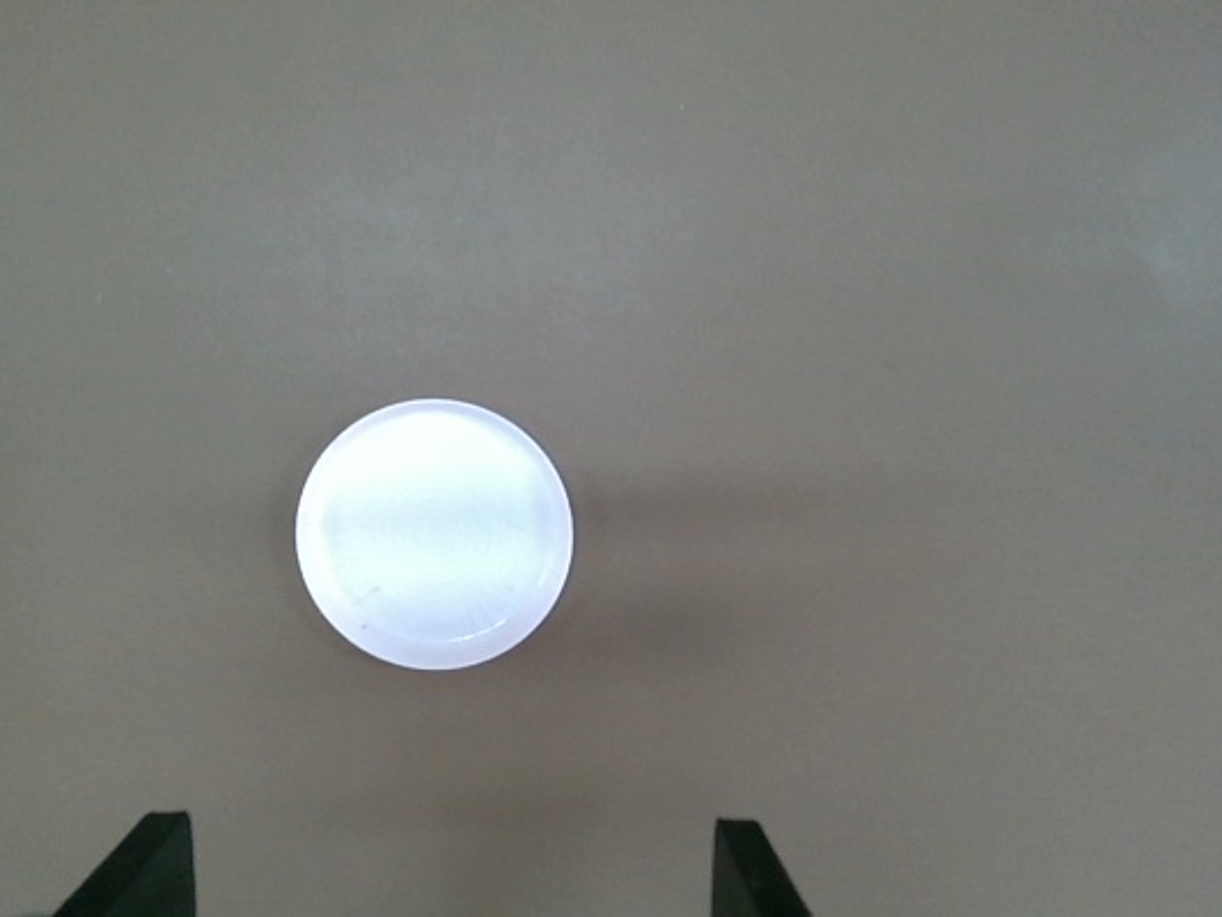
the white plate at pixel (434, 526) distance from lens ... 61 cm
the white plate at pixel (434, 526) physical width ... 18 cm
